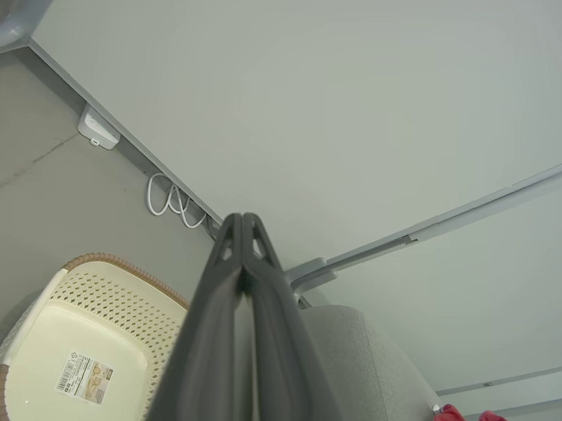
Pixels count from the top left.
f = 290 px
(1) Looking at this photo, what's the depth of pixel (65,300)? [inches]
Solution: 16.5 inches
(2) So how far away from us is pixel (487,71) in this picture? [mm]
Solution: 581 millimetres
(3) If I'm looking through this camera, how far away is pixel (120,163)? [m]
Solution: 0.682 metres
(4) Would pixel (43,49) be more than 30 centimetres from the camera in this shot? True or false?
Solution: true
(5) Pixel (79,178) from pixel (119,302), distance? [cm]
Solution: 29.4 centimetres
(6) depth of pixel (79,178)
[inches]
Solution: 22.1 inches
